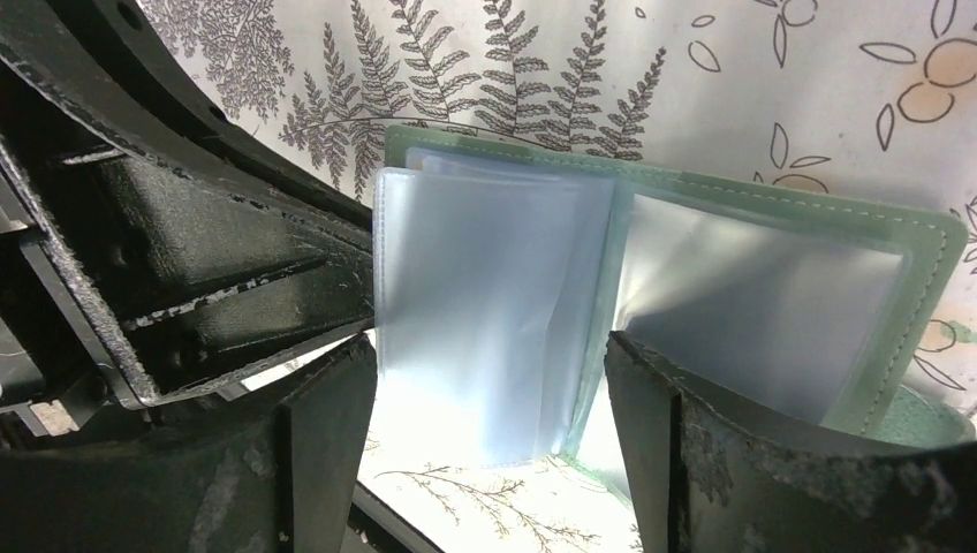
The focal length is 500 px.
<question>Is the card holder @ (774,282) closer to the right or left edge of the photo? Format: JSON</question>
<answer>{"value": "right"}</answer>
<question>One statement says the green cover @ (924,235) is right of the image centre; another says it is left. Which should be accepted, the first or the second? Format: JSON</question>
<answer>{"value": "the first"}</answer>
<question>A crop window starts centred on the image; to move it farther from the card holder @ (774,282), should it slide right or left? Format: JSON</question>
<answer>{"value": "left"}</answer>
